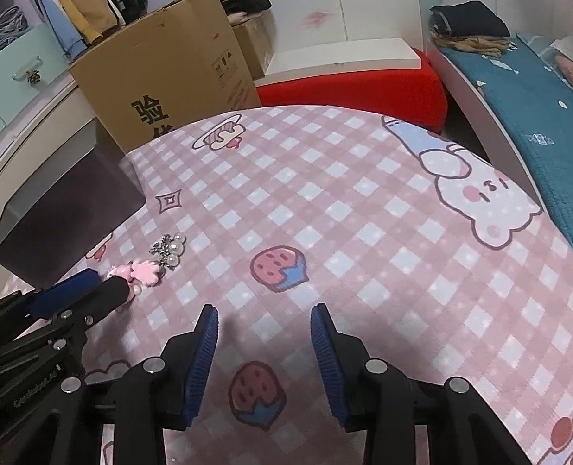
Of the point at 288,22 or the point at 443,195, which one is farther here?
the point at 288,22

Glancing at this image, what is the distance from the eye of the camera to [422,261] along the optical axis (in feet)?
0.433

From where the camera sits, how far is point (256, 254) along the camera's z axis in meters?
0.159

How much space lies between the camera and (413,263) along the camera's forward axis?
0.133m

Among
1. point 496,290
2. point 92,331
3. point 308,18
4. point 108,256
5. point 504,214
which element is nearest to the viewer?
point 496,290

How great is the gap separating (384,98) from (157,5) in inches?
43.92

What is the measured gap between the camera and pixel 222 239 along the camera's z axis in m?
0.172

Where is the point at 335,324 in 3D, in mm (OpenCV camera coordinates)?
(23, 42, 126)

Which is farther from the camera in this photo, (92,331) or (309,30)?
(309,30)

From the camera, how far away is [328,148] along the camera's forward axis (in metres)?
0.196

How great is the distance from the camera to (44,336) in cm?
8.9

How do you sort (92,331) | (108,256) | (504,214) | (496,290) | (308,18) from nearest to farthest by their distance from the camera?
(496,290) < (504,214) < (92,331) < (108,256) < (308,18)

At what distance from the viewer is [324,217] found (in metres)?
0.162

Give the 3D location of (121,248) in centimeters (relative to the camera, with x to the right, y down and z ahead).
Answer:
(-12.6, 1.2, 19.3)

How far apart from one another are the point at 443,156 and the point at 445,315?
10.8 cm

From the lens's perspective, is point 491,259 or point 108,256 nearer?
point 491,259

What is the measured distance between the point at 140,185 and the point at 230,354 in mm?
180

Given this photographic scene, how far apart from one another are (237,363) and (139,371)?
0.210ft

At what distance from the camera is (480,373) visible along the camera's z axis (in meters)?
0.093

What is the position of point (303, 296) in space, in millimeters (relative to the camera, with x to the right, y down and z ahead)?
(9, 31, 138)

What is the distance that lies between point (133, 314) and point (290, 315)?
0.100 m

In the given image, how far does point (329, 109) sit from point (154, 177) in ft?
0.540

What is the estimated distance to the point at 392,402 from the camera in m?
0.061
